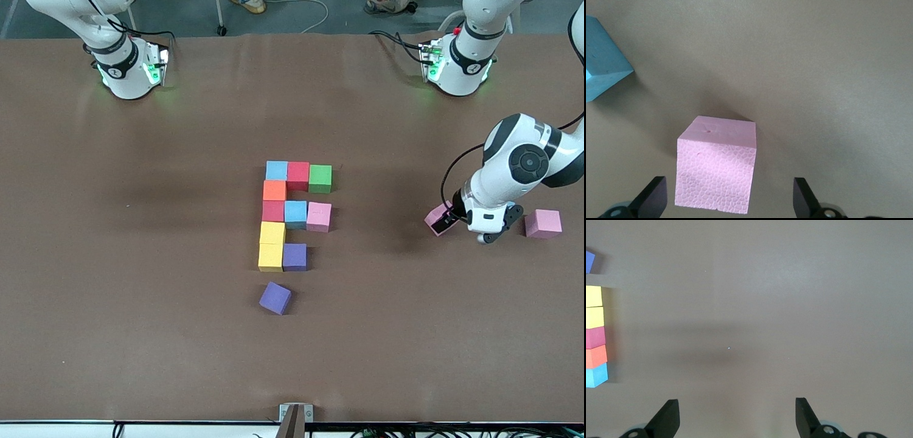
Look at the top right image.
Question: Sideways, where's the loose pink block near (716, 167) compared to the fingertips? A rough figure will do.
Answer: About 1 cm left.

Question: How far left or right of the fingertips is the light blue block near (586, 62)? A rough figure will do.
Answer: 11 cm left.

